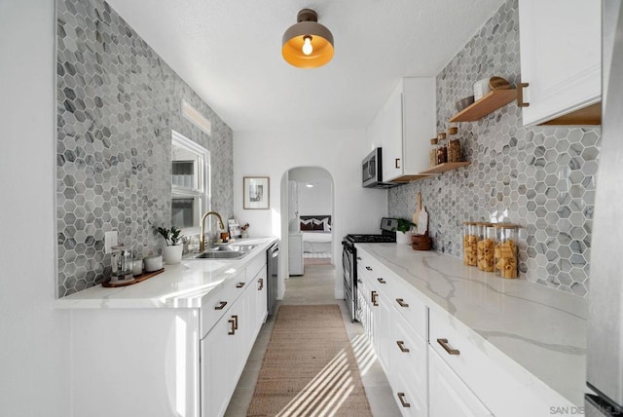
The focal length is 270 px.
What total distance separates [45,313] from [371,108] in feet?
10.6

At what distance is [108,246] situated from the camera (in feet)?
4.88

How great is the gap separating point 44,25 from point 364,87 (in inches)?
89.8

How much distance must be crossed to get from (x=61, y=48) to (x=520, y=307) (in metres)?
2.26

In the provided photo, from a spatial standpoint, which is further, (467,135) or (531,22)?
(467,135)

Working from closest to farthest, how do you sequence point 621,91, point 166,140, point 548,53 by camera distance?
point 621,91
point 548,53
point 166,140

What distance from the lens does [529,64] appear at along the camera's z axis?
3.14 ft

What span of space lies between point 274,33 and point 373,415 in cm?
258

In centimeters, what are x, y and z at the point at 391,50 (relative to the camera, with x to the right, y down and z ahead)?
(60, -119, 200)

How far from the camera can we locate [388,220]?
354cm

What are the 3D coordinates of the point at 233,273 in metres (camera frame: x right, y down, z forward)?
(-0.50, 0.42, 1.71)

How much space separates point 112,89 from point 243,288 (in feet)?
5.11

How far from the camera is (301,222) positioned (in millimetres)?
8883

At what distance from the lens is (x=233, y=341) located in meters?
1.79

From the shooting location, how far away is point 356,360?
2328 mm

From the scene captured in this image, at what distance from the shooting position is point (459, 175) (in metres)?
2.04

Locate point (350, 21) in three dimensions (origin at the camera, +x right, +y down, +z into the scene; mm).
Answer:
(249, -1176, 1680)

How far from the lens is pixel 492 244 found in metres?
1.56

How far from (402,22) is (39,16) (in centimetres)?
187

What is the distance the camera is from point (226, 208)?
3.68 metres

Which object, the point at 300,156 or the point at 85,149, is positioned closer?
the point at 85,149

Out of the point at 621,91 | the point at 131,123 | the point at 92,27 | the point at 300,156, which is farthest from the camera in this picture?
the point at 300,156
